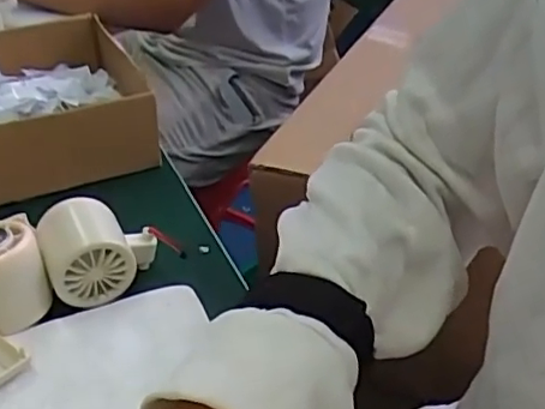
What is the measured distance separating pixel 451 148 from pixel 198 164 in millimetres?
706

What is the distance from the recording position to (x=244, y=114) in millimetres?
1050

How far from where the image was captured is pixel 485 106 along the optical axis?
32.5cm

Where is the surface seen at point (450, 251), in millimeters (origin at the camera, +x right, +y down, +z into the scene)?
(89, 24, 351)

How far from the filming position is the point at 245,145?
3.470ft

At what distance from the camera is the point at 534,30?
260 millimetres

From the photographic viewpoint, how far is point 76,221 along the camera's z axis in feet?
1.418

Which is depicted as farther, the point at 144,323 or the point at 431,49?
the point at 144,323

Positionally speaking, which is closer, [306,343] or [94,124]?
[306,343]

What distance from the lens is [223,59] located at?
3.333 ft

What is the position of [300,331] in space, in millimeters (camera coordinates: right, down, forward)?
(12, 53, 285)

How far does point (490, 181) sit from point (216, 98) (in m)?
0.731

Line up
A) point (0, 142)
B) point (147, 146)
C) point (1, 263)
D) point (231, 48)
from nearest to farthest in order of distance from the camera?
1. point (1, 263)
2. point (0, 142)
3. point (147, 146)
4. point (231, 48)

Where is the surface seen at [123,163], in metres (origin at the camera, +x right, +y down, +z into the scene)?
(-0.124, -0.034, 0.558)

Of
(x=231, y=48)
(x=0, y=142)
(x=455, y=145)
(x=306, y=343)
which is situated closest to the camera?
(x=306, y=343)

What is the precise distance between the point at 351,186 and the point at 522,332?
0.131m

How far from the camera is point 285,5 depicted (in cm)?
100.5

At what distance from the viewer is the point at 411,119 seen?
36.9cm

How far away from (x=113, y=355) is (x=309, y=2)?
2.495ft

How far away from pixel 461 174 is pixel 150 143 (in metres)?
0.285

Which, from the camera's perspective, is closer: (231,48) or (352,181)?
(352,181)

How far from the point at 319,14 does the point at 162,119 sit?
29.3 cm

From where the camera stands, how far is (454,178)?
364 mm
